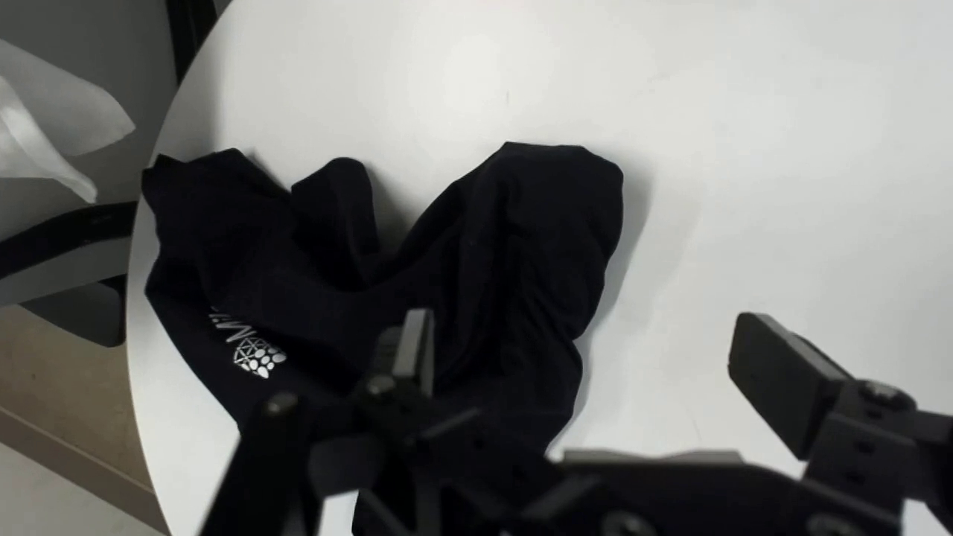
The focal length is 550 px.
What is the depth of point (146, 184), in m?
0.42
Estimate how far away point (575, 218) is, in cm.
35.4
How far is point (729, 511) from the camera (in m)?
0.09
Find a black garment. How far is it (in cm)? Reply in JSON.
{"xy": [272, 259], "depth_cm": 36.1}
